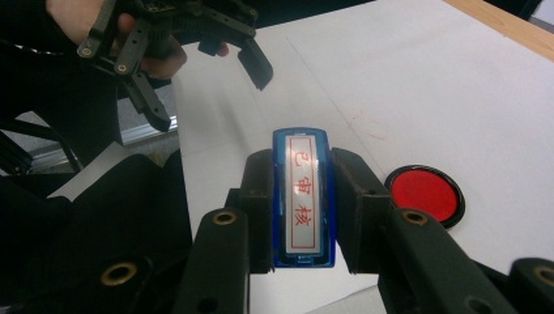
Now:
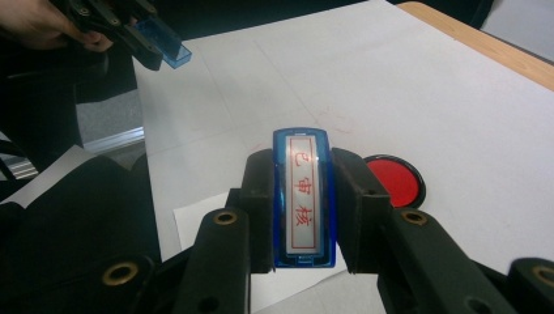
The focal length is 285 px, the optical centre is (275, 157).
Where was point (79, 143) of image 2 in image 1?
[118, 140]
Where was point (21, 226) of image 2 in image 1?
[69, 220]
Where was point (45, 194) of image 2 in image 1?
[88, 189]
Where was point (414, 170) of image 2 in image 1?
[453, 183]
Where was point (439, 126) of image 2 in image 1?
[482, 134]
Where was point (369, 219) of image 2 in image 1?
on the gripper
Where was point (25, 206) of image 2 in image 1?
[72, 199]
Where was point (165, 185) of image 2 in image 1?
[198, 186]
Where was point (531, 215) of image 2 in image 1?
out of view
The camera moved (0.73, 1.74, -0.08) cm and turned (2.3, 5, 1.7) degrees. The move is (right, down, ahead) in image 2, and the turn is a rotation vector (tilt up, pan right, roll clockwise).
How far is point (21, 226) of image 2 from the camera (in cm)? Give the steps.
Match in image 1: (69, 220)
Lens distortion: small
Without the rotation = (69, 220) rotated by (-2.3, -5, -1.7) degrees = (28, 244)
Disparity in y = 244 - 226 = 18 px
Pixels from centre = 244 - 157 = 87 px
Depth = (focal length × move down - pixels from centre × move ahead) / disparity = (285 × 1.74 - 87 × (-0.08)) / 18 = (495.9 - (-6.96)) / 18 = 502.86 / 18 = 27.9 cm
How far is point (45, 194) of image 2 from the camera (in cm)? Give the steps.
Match in image 1: (88, 189)
Lens distortion: small
Without the rotation = (88, 189) rotated by (-2.3, -5, -1.7) degrees = (50, 209)
Disparity in y = 209 - 194 = 15 px
Pixels from centre = 209 - 157 = 52 px
Depth = (focal length × move down - pixels from centre × move ahead) / disparity = (285 × 1.74 - 52 × (-0.08)) / 15 = (495.9 - (-4.16)) / 15 = 500.06 / 15 = 33.3 cm
